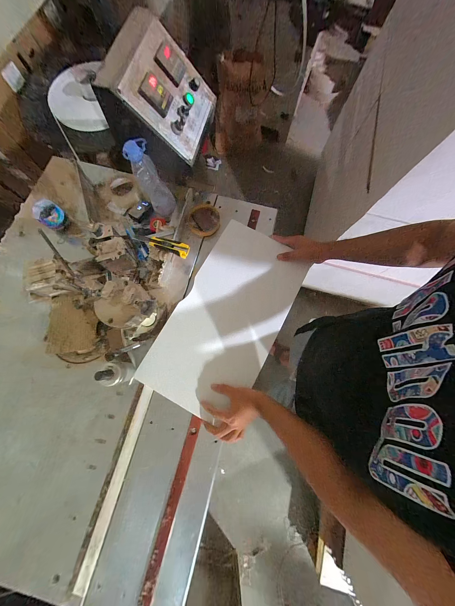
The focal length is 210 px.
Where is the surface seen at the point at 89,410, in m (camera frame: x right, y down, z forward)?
(-0.377, 0.293, 0.568)

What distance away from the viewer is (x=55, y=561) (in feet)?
1.574

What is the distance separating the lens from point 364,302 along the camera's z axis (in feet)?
4.429

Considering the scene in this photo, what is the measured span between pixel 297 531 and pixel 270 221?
5.177ft

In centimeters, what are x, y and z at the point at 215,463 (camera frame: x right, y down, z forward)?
(-6.8, 92.9, 120.5)

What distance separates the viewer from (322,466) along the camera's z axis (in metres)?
0.358

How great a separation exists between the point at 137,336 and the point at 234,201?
0.552m

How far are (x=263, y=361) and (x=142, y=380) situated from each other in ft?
1.098

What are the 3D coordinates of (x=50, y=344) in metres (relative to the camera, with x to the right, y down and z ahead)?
(-0.503, 0.119, 0.595)

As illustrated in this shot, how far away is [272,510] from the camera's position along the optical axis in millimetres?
1155

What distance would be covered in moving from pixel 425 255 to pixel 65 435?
96.6 cm

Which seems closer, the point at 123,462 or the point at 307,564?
the point at 123,462

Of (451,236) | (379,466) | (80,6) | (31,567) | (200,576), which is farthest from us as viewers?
(80,6)

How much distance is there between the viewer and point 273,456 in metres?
1.251

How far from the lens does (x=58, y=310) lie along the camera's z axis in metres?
0.619

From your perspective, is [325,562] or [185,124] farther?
[325,562]

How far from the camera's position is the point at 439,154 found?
1.577 ft

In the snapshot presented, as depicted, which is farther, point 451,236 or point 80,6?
point 80,6

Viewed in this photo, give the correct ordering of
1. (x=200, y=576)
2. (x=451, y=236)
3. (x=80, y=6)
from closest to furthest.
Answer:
1. (x=451, y=236)
2. (x=200, y=576)
3. (x=80, y=6)

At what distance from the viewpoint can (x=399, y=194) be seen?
596 mm

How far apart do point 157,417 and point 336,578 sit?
3.982 feet

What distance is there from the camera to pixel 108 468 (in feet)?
1.703

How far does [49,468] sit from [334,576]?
4.312 feet
